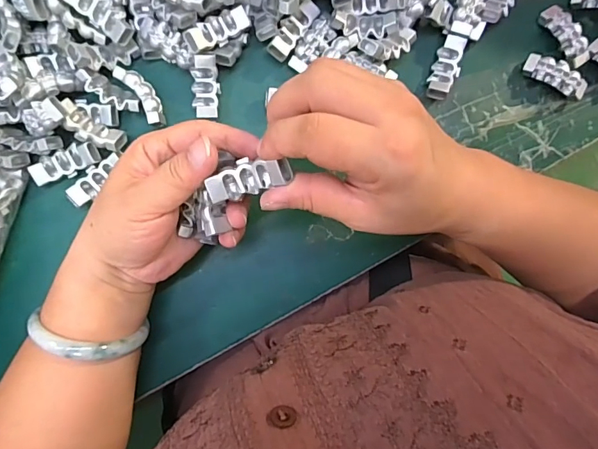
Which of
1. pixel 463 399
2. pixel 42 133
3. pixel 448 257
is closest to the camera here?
pixel 463 399

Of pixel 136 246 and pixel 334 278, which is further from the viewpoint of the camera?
pixel 334 278

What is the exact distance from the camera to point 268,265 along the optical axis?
0.317 meters

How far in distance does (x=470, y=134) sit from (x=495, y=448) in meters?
0.226

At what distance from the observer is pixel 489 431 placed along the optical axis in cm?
17.6

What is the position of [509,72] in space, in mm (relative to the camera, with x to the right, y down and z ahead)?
(160, -116, 331)

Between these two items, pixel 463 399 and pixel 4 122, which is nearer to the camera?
pixel 463 399

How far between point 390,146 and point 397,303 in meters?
0.104

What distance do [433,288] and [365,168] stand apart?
0.352 ft

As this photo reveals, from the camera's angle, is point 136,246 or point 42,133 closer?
point 136,246

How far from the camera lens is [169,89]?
321mm

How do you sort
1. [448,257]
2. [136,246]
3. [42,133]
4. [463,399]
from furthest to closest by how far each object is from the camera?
[448,257] > [42,133] > [136,246] > [463,399]

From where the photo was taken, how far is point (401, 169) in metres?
0.191

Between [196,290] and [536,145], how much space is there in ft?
0.912

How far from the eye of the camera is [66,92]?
11.81 inches

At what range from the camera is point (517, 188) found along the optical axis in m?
0.241

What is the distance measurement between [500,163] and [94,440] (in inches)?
11.39

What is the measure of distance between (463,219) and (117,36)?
9.96 inches

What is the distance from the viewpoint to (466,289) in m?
0.252

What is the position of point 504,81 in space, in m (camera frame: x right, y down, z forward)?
(0.156, -0.109, 0.331)

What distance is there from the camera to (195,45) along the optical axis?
29.2 cm

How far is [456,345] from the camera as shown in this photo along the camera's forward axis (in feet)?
0.680

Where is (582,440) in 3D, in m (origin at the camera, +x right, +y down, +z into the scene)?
(0.108, 0.082, 0.165)
